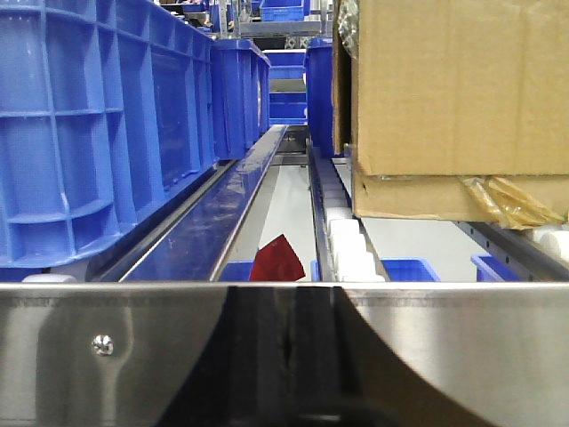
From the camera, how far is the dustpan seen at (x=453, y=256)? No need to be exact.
not in the image
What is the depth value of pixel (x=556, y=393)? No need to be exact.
18 centimetres
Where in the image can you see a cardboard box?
(x=454, y=98)
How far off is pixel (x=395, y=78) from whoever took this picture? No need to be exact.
31 centimetres
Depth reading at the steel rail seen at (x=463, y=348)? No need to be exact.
17 centimetres
